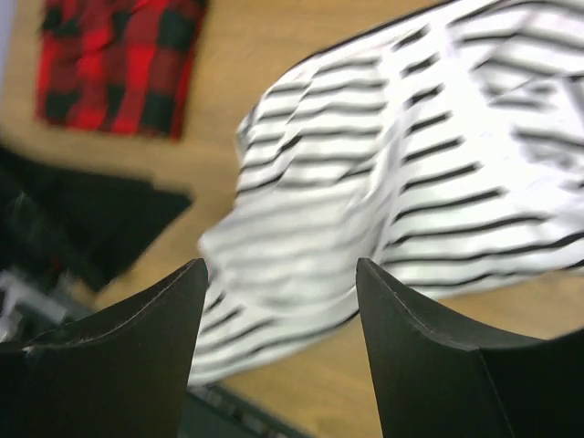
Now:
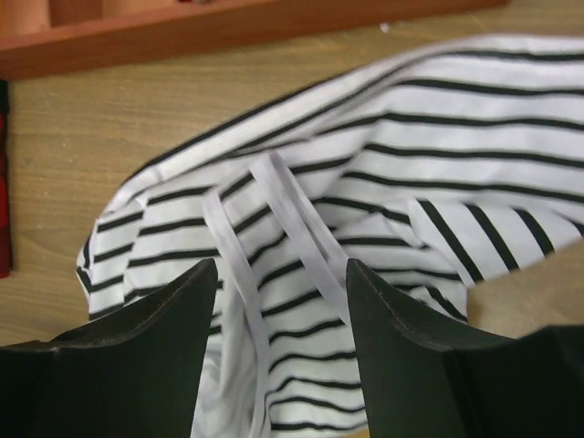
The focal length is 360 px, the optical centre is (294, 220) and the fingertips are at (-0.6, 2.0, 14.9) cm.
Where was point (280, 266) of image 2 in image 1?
[430, 118]
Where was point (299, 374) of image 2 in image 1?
[421, 229]
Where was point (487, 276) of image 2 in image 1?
out of view
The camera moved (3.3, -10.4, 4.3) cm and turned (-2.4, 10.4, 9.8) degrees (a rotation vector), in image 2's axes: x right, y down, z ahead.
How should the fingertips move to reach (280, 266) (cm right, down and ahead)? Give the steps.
Same point in image 1: (430, 118)
Lens distortion: small
Without the rotation = (430, 118) rotated by (2.4, -10.4, -9.8) degrees = (341, 91)
Parallax in y = 91 − 266 = -175 px
Pixels from centre = 91 − 220 = -129 px
Depth = (focal length × move down − pixels from centre × move ahead) / parallax = (360 × (-10.4) − (-129) × 4.3) / (-175) = (-3744 − (-554.7)) / (-175) = -3189.3 / (-175) = 18.2 cm
Right of the camera = (x − centre x) × depth / focal length = (280 − 294) × 18.2 / 360 = -0.7 cm
Down from the camera = (y − centre y) × depth / focal length = (266 − 220) × 18.2 / 360 = 2.3 cm
From the fingertips = (right, down, depth) − fingertips = (-0.7, 2.3, 18.2) − (-0.6, 2.0, 14.9) = (-0.1, 0.3, 3.3) cm
Would closing now pinch that exact spot? no
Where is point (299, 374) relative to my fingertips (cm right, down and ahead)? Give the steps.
Same point in image 1: (421, 229)
Lens distortion: small
Without the rotation = (421, 229) rotated by (2.4, -10.4, -9.8) degrees = (350, 199)
Parallax in y = 199 − 374 = -175 px
Pixels from centre = 199 − 220 = -21 px
Depth = (focal length × move down − pixels from centre × move ahead) / parallax = (360 × (-10.4) − (-21) × 4.3) / (-175) = (-3744 − (-90.3)) / (-175) = -3653.7 / (-175) = 20.9 cm
Right of the camera = (x − centre x) × depth / focal length = (299 − 294) × 20.9 / 360 = 0.3 cm
Down from the camera = (y − centre y) × depth / focal length = (374 − 220) × 20.9 / 360 = 8.9 cm
From the fingertips = (right, down, depth) − fingertips = (0.3, 8.9, 20.9) − (-0.6, 2.0, 14.9) = (0.9, 6.9, 6.0) cm
Would closing now pinch that exact spot? no
